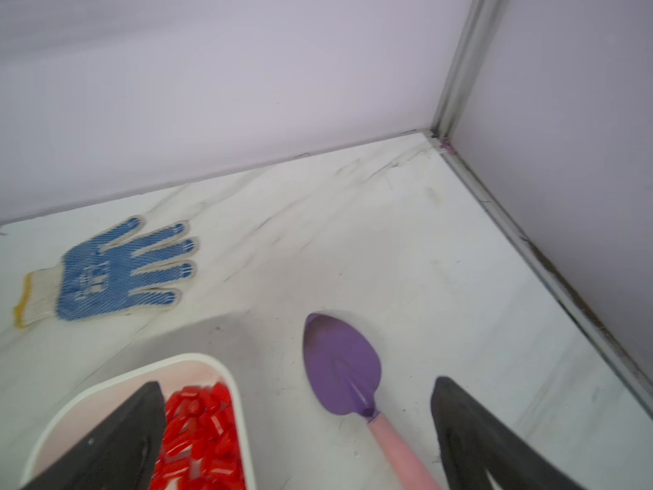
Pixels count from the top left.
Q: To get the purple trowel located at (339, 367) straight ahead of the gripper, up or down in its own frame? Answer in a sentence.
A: You'd move down.
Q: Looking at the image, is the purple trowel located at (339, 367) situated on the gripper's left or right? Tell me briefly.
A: Confirmed: right.
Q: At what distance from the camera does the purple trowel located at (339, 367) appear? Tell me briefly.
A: Close to 10.4 in.
